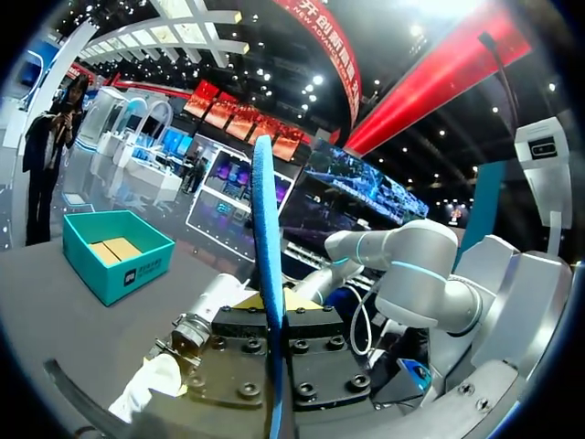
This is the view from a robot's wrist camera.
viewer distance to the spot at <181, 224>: 3.65 meters
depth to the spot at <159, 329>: 0.39 meters
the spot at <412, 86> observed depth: 2.49 meters
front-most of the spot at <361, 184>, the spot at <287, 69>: The spot at <361, 184>
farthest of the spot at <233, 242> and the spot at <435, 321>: The spot at <233, 242>
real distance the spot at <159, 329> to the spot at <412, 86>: 4.55 meters
